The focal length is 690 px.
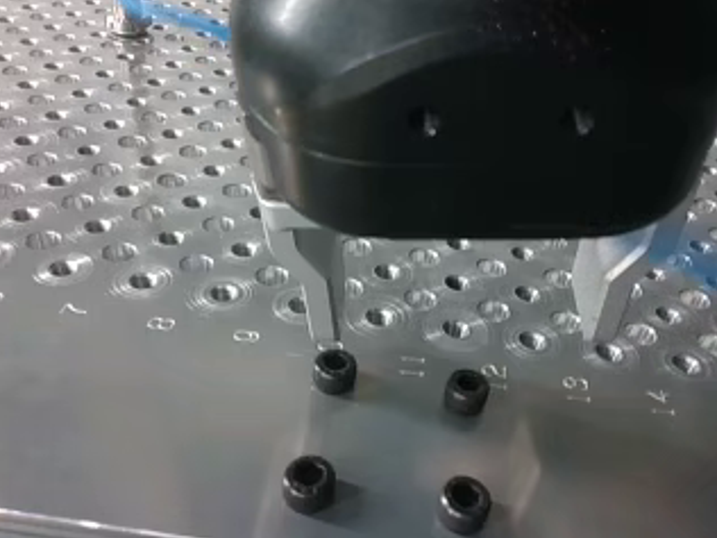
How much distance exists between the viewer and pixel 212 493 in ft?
0.43

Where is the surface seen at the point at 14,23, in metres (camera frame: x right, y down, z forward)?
(-0.147, -0.105, 0.313)

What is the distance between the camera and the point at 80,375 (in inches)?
5.98

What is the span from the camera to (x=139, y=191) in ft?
0.70

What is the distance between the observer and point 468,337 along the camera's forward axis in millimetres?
173

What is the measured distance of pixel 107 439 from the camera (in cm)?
13.9

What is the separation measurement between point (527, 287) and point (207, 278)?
0.288ft

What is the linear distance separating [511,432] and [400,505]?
32 millimetres

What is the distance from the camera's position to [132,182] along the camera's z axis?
21.7 centimetres

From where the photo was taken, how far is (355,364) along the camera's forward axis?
15.4 centimetres

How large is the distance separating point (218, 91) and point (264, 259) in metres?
0.11

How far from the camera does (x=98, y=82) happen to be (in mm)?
273

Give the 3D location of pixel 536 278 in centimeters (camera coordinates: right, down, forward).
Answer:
(5.2, 0.3, 19.7)

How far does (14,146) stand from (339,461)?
0.16 meters

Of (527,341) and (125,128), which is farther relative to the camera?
(125,128)

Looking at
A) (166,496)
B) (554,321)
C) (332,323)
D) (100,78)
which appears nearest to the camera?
(166,496)

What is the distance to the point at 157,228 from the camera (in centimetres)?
19.9

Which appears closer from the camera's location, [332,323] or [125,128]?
[332,323]

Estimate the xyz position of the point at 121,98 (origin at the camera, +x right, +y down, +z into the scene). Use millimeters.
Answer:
(-87, -62, 264)

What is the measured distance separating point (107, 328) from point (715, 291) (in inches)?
6.63

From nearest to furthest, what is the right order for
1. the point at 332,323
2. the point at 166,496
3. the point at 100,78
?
the point at 166,496
the point at 332,323
the point at 100,78

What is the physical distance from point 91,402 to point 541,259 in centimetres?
12.8

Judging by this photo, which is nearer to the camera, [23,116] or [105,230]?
[105,230]
